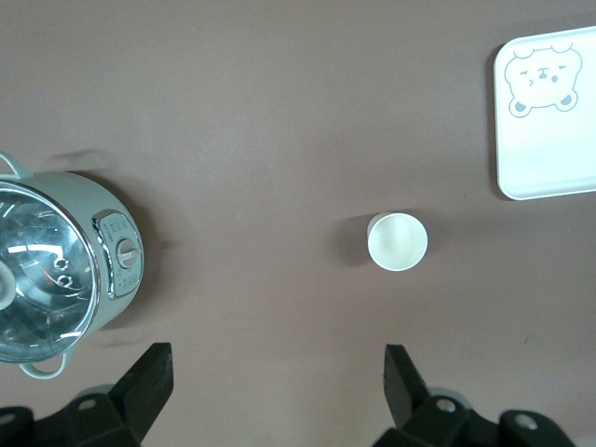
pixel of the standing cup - 398,240
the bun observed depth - no bun visible
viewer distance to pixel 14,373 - 25 in
